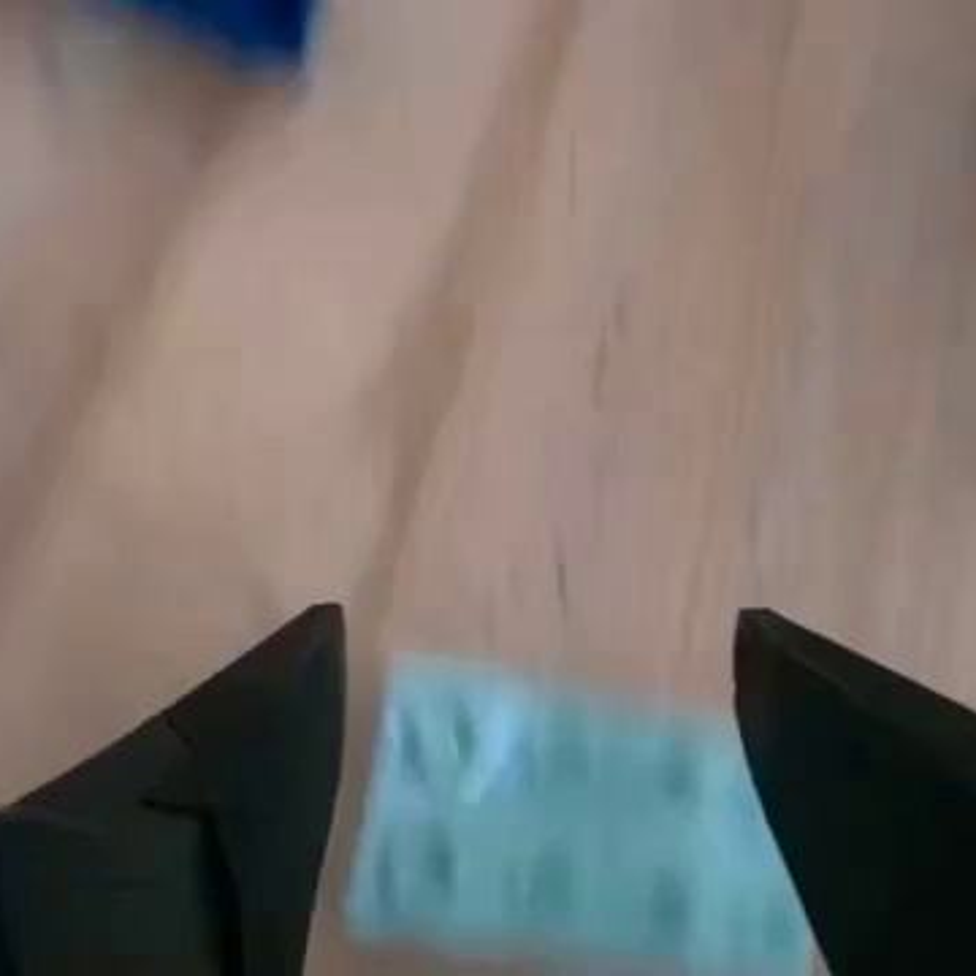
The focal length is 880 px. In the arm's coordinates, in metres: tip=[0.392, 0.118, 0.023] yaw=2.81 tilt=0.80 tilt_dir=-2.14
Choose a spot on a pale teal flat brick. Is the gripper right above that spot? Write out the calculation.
Pale teal flat brick: at (557, 811)
Going straight down, the gripper lands at: (513, 668)
Offset right in the picture ≈ 0.006 m
Offset up in the picture ≈ -0.019 m
Picture right, in the arm's axes = (cos(yaw), sin(yaw)) = (cos(2.81), sin(2.81)) = (-0.946, 0.326)
Picture up, in the arm's axes = (-sin(yaw), cos(yaw)) = (-0.326, -0.946)
Move = offset right * picture right + offset up * picture up = 0.006 * (-0.946, 0.326) + (-0.019) * (-0.326, -0.946) = (0.001, 0.020) m
New position = tip + move = (0.392, 0.118) + (0.001, 0.020) = (0.393, 0.138) m
Distance to move = sqrt(0.001^2 + 0.020^2) = 0.02002 m
Lined up (within 0.02 m)? 0.02002 >= 0.02, so no
